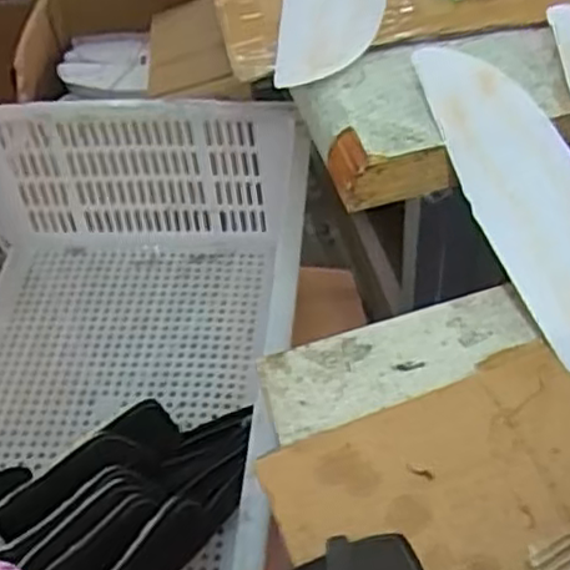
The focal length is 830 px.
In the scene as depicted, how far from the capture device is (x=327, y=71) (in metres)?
0.532

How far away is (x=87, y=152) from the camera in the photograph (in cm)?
93.3

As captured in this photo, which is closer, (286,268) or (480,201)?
(480,201)

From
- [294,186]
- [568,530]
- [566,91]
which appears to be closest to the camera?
[568,530]

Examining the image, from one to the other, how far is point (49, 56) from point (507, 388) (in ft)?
3.881

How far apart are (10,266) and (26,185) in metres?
0.100

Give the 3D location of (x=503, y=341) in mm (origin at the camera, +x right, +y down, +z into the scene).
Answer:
(125, 32, 464)

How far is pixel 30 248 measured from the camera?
101.9 centimetres

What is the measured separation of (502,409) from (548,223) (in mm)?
116

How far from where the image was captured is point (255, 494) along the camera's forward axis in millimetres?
602

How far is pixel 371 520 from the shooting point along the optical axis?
403 mm

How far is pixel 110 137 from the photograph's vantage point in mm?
913

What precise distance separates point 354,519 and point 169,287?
0.581 meters

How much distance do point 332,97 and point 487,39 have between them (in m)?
0.114

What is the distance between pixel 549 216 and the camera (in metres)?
0.476

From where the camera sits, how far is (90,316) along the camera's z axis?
3.082ft

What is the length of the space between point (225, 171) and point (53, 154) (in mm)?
195

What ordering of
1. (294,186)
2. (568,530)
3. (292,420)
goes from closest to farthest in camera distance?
1. (568,530)
2. (292,420)
3. (294,186)

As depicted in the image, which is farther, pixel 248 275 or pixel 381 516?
pixel 248 275

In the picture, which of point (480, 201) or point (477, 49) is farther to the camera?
point (477, 49)

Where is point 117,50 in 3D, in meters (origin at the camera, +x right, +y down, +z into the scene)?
(-0.277, -0.391, 1.399)

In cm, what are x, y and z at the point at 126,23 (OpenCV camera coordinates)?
(-26.7, -44.4, 142.2)

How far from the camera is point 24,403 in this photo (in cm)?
87.1
